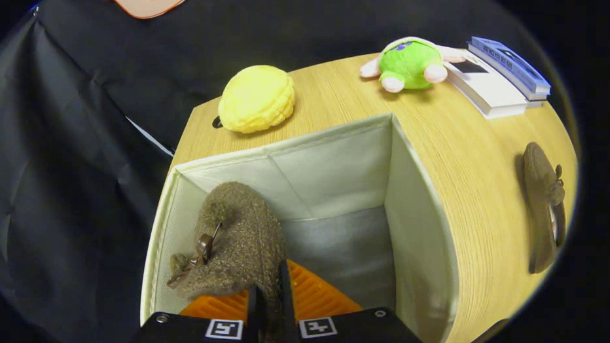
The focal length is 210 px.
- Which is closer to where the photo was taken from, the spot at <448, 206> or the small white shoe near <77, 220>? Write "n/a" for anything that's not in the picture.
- n/a
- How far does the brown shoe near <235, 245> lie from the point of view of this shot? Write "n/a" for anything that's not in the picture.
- around 115 millimetres
